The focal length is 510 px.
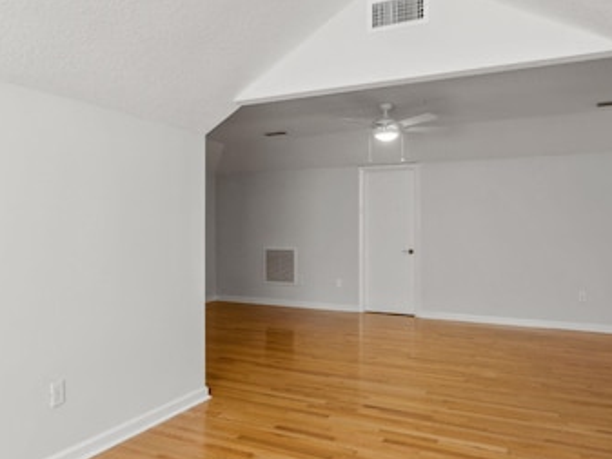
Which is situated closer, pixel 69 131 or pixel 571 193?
pixel 69 131

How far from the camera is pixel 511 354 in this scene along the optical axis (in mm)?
5066

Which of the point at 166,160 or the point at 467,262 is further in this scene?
the point at 467,262

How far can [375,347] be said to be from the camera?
212 inches

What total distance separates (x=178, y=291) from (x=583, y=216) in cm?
506

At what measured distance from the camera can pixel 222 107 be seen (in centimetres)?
345

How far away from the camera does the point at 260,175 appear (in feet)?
27.0

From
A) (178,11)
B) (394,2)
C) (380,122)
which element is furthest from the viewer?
(380,122)

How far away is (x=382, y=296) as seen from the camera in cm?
741

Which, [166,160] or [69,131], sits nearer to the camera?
[69,131]

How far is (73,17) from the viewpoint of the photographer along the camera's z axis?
214 centimetres

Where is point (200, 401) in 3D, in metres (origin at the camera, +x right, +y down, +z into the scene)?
(-0.77, 1.25, 3.63)

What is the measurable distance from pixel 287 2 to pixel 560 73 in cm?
226

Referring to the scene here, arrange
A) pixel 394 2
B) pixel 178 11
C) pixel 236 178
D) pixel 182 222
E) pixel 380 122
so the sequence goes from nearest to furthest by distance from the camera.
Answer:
pixel 178 11, pixel 394 2, pixel 182 222, pixel 380 122, pixel 236 178

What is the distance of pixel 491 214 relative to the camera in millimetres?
6688

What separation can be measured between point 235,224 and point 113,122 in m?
5.59

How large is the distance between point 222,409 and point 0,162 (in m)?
2.15

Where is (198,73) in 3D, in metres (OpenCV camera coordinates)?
(-0.63, -0.91, 2.95)

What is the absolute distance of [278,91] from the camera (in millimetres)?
3262

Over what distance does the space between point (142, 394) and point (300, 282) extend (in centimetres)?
492

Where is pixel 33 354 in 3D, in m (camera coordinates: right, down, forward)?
(-1.37, 0.63, 2.47)

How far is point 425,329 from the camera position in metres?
6.27

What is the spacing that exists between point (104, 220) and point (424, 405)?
2.50 meters
